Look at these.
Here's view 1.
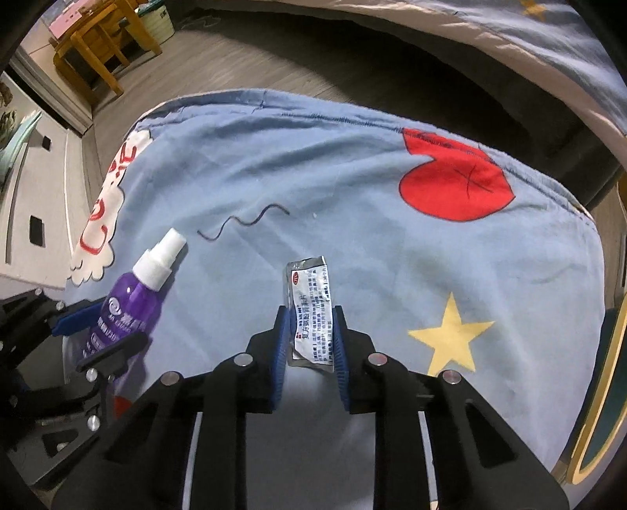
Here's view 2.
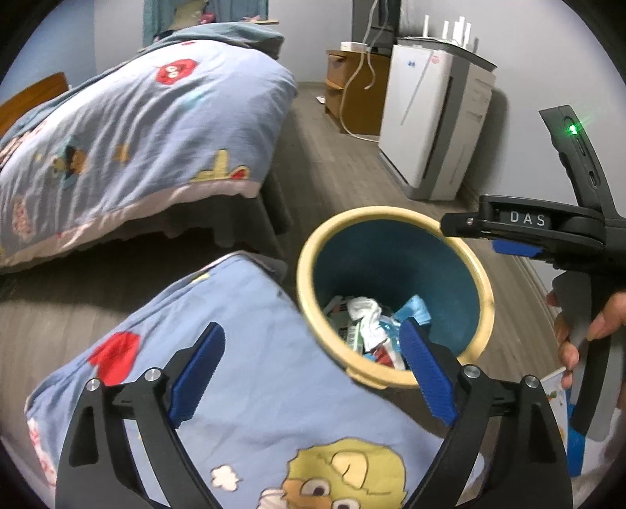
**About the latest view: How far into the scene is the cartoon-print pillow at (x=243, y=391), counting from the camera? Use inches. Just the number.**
8.2

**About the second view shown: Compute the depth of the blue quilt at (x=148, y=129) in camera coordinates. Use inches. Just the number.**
10.9

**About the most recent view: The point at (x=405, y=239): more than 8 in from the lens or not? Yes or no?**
Yes.

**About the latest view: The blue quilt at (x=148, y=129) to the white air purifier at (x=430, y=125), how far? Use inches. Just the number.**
29.8

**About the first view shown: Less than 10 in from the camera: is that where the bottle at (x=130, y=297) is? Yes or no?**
Yes.

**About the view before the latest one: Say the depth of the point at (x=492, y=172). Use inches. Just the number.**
4.9

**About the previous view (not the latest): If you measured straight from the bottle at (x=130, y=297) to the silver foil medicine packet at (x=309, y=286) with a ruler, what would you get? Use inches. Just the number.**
4.2

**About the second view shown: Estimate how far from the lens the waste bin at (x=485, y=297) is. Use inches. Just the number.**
10.1

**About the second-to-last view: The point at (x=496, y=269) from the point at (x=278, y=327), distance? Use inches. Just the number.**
5.3

